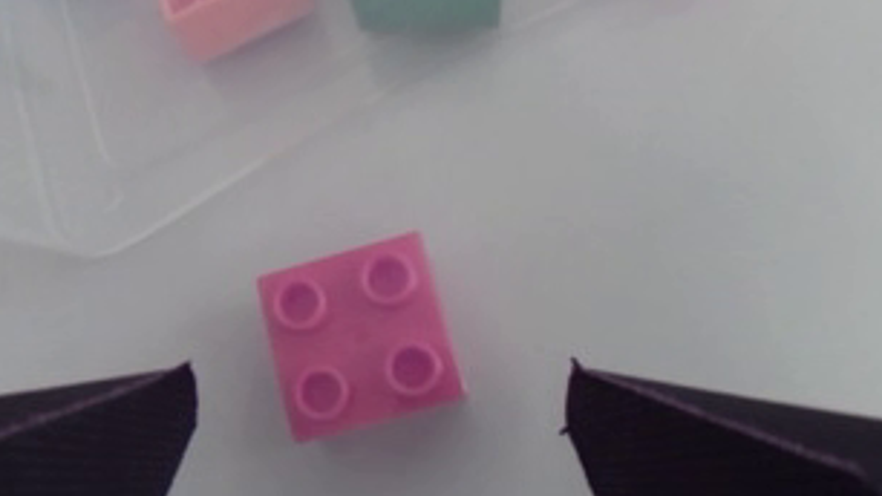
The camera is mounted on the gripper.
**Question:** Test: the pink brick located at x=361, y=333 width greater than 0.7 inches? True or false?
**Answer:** True.

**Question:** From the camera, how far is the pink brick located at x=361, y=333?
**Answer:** 11.2 centimeters.

